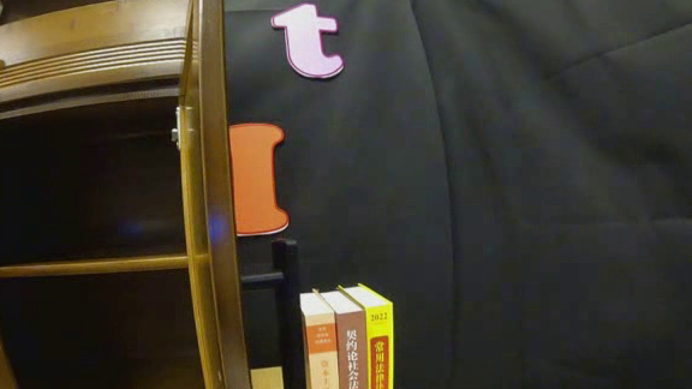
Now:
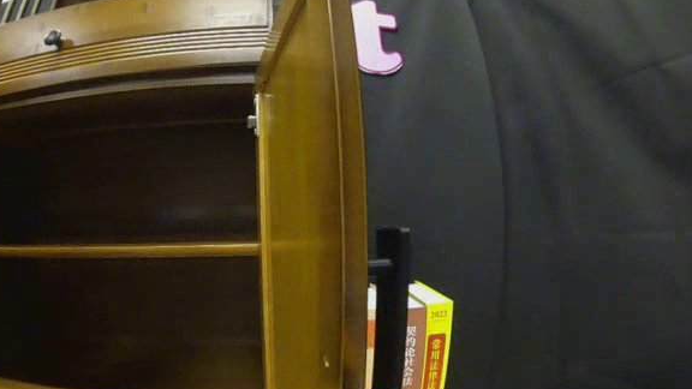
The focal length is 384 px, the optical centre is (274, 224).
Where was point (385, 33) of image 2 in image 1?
[325, 36]
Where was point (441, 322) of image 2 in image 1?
[382, 324]
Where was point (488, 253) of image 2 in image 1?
[437, 252]
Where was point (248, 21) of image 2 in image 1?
[172, 33]
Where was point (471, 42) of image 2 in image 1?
[413, 42]
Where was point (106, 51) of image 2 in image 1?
[39, 69]
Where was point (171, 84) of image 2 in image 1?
[98, 101]
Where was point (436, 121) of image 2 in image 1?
[378, 123]
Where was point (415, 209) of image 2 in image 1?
[359, 211]
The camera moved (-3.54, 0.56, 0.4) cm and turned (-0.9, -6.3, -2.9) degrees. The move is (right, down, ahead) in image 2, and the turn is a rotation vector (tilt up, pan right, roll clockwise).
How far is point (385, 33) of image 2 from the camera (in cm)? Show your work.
Same point in image 1: (325, 36)
Lens distortion: too large to triangulate
Depth by eye ≈ 98.4 cm
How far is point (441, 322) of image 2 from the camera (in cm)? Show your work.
Same point in image 1: (382, 324)
Lens distortion: too large to triangulate
Depth by eye ≈ 49.3 cm
